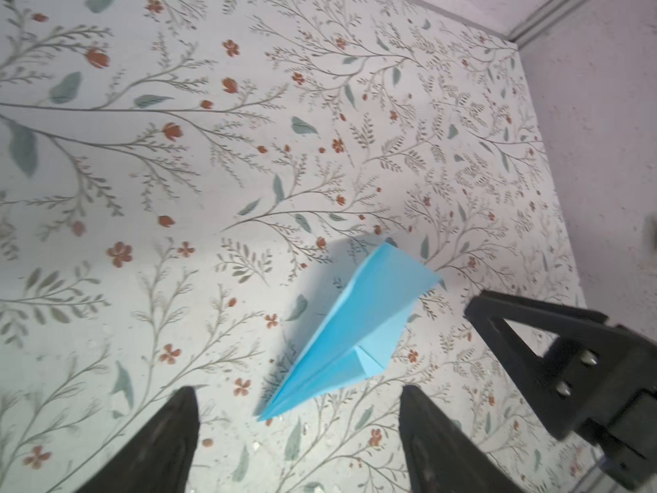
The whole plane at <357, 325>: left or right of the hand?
right

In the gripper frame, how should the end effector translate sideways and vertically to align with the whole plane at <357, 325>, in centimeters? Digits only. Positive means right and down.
5.3, 8.9

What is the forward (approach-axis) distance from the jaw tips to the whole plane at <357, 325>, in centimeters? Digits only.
13.4

